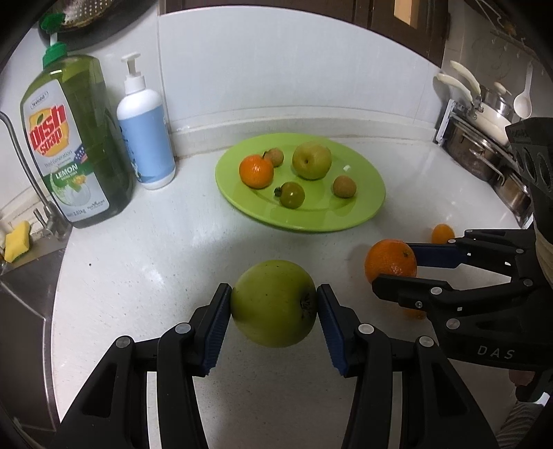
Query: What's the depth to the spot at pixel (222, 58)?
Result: 22 cm or so.
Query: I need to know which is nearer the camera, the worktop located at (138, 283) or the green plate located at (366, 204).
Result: the worktop
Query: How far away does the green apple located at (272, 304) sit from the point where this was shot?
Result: Its depth is about 9 cm.
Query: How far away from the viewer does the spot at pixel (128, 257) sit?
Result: Depth: 18 cm.
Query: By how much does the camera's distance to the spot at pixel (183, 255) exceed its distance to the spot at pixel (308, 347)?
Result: It's 5 cm deeper.
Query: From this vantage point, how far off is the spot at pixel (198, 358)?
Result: Looks like 7 cm.
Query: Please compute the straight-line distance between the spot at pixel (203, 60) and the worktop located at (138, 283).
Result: approx 30 cm
